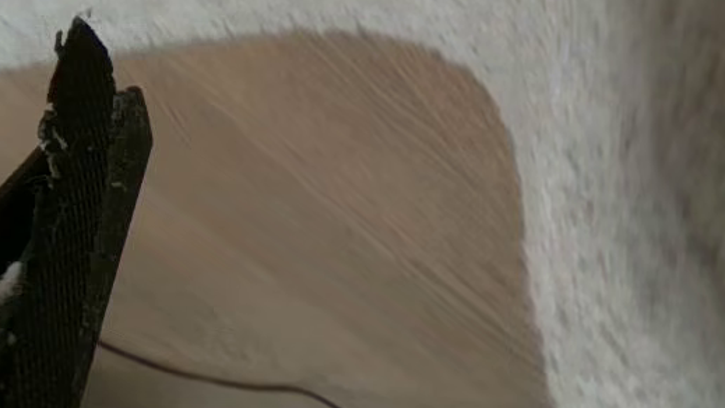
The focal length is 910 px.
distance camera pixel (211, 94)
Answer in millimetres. around 501 mm
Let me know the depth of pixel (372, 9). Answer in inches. around 15.7 in
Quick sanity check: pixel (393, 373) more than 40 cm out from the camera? yep
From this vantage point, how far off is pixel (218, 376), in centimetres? around 109.0 cm
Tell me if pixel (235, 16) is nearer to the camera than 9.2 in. nope
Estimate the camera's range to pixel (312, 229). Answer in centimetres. around 64.0 cm
